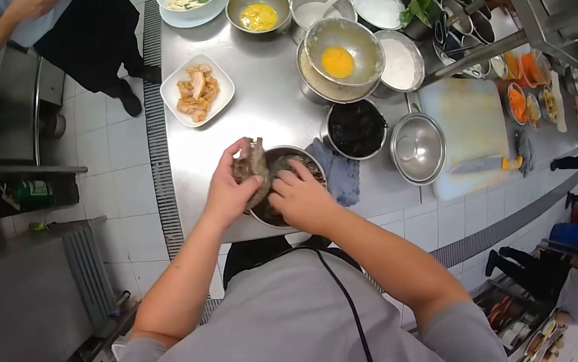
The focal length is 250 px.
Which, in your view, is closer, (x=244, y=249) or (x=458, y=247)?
(x=244, y=249)

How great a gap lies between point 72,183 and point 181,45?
1422mm

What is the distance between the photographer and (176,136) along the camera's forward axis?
563mm

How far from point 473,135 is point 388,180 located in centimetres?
31.2

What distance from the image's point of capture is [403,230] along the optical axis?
1.589 metres

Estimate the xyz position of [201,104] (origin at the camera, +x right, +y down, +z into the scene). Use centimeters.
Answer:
(-19.5, -17.1, 52.9)

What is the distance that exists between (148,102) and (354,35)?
4.499 ft

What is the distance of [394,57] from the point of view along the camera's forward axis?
0.562 meters

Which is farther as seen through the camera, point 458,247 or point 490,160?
point 458,247

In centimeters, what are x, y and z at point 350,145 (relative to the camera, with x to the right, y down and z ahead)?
(13.0, -7.4, 52.6)

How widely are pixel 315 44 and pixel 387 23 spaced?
1.058 ft

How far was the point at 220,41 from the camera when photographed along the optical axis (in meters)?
0.566

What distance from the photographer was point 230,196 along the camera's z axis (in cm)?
40.9

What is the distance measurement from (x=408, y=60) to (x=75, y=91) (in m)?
2.025

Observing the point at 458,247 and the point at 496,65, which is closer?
the point at 496,65

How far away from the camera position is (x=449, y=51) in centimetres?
55.1

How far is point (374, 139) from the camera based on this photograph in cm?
52.0

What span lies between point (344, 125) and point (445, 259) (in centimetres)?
190.1

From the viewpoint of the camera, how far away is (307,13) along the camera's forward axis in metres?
0.543

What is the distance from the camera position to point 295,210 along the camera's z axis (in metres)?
0.454

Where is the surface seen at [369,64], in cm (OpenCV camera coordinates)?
(16.2, -22.5, 44.4)
